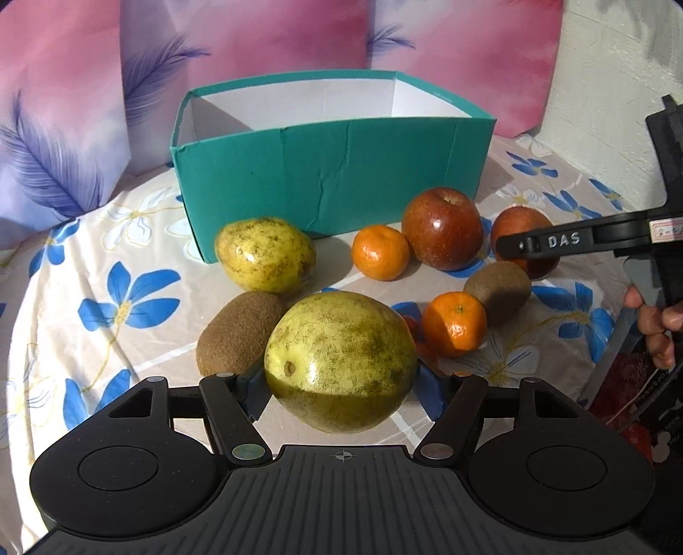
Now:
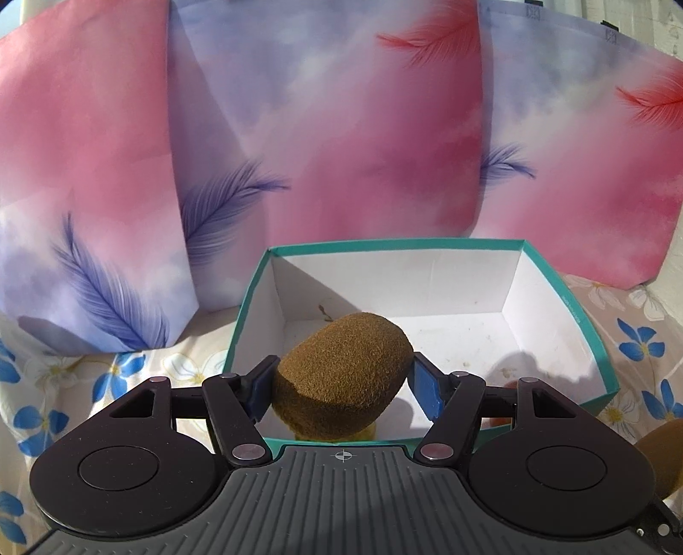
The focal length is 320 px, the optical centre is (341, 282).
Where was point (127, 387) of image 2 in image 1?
[64, 248]
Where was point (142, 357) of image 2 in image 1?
[76, 223]
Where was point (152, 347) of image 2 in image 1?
[86, 210]
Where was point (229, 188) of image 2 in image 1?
[161, 55]
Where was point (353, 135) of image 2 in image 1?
[262, 13]
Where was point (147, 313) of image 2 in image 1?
[83, 172]
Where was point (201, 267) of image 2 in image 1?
[134, 127]
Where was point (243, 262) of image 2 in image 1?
[168, 120]
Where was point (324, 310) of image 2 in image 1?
hidden
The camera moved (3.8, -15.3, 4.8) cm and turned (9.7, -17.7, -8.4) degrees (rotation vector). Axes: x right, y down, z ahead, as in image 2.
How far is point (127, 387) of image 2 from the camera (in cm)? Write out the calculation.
Same point in image 1: (64, 248)
Lens distortion: too large to triangulate
Estimated depth ~ 30.4 cm
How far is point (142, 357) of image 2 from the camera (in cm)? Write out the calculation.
Same point in image 1: (76, 223)
Lens distortion: too large to triangulate
Estimated depth ~ 34.2 cm
